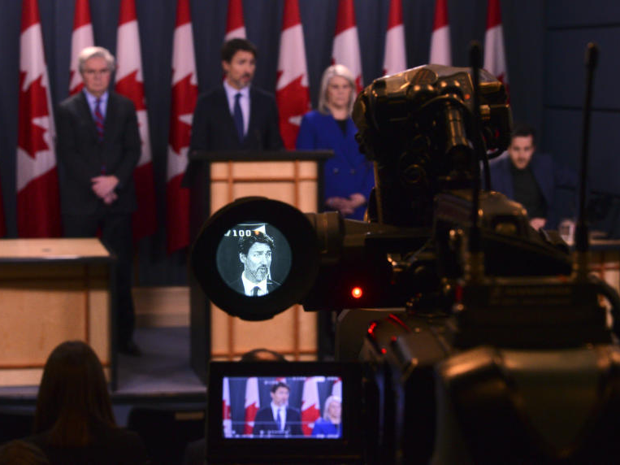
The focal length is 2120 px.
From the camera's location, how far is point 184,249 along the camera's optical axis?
13.7m

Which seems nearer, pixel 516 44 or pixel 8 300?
pixel 8 300

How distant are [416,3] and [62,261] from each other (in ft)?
16.3

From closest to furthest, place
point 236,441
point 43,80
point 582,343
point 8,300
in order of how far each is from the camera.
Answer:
point 582,343
point 236,441
point 8,300
point 43,80

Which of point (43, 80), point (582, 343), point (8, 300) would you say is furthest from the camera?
point (43, 80)

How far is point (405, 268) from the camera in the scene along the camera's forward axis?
6.56ft

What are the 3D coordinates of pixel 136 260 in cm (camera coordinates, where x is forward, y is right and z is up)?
(1378, -113, -18)

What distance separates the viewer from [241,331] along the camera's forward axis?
10.3 m

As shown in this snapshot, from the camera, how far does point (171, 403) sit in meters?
10.2

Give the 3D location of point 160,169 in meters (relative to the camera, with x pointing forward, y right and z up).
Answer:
(13.69, -0.97, 0.41)

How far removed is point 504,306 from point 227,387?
65cm

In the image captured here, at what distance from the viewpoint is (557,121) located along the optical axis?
47.2 ft

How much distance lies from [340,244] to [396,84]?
0.64 feet

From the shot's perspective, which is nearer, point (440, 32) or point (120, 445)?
point (120, 445)

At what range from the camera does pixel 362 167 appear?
11348 mm

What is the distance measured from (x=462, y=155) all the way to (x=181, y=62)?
36.6 feet

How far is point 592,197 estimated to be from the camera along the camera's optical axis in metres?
12.6

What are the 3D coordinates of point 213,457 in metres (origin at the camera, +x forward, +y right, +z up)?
(2.08, -0.09, -0.22)

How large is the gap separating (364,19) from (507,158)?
238cm

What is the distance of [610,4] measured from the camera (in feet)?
42.6

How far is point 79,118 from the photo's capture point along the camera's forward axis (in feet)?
37.0

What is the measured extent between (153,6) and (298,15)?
0.94 metres
